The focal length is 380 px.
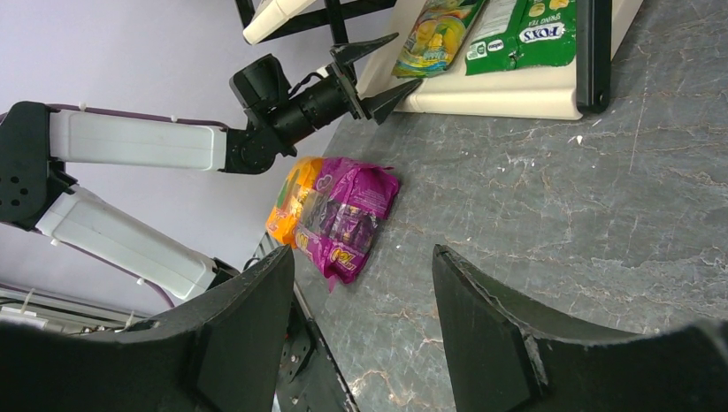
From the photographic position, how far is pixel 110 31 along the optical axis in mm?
631

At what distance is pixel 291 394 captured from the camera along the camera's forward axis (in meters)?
0.504

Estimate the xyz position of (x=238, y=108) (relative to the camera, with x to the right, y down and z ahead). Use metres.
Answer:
(-0.245, -0.191, 0.749)

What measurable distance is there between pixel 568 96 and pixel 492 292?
0.886 feet

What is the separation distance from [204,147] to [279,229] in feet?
0.602

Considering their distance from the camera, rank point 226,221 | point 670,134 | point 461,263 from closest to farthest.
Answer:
point 461,263, point 670,134, point 226,221

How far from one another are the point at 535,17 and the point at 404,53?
21.2 cm

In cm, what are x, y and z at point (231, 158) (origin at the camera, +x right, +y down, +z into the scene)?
(-16.8, -6.0, 48.6)

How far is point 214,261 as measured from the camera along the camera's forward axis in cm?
53.2

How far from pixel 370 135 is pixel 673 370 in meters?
0.603

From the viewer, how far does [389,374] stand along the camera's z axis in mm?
381

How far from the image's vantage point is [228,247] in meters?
0.841

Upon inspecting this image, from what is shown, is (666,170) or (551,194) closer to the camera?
(666,170)

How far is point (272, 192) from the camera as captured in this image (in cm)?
83.3

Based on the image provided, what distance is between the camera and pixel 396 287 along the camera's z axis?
425mm

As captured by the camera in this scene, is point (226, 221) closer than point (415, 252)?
No

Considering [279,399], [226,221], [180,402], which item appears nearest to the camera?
[180,402]

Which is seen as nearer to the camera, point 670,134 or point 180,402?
point 180,402

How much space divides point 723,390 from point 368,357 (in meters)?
0.414

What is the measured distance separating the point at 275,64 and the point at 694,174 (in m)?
0.436

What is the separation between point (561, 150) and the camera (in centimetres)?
32.1

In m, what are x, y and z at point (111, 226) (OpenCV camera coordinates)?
(-0.292, 0.024, 0.441)

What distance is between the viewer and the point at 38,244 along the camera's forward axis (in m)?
0.696
